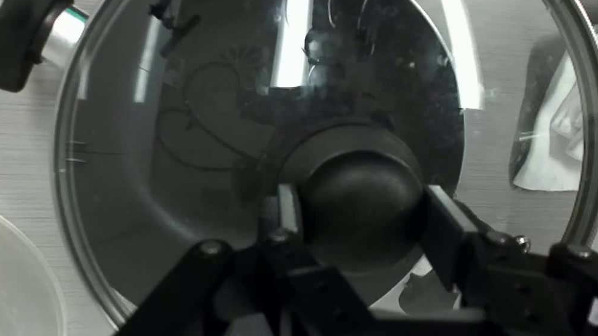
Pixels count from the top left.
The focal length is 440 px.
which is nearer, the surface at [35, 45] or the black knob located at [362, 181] The black knob located at [362, 181].
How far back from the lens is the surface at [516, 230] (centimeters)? 42.9 cm.
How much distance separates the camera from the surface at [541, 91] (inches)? 15.2 in.
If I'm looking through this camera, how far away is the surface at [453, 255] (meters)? 0.139 m.
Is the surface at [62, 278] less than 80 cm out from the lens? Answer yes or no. Yes.
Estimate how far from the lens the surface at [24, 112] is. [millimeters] 321 mm.
